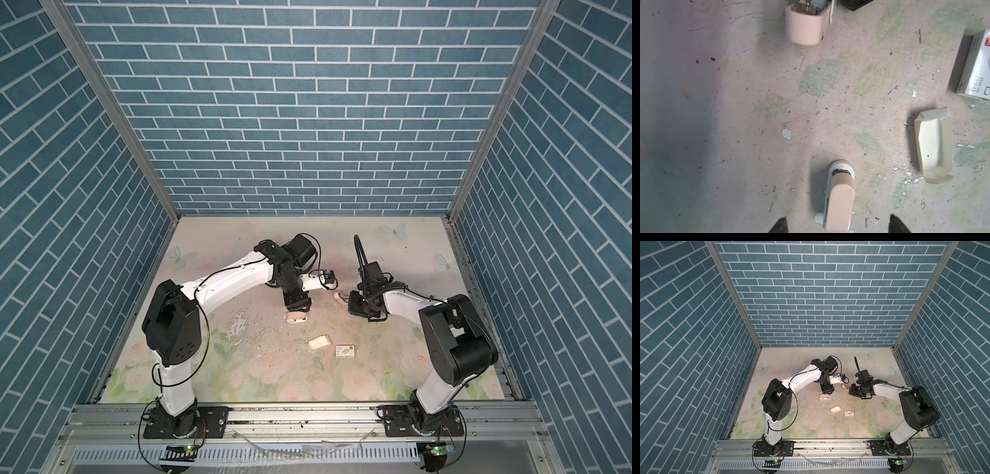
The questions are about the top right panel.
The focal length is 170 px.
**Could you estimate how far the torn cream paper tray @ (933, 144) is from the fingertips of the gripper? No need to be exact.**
The gap is 5 in.

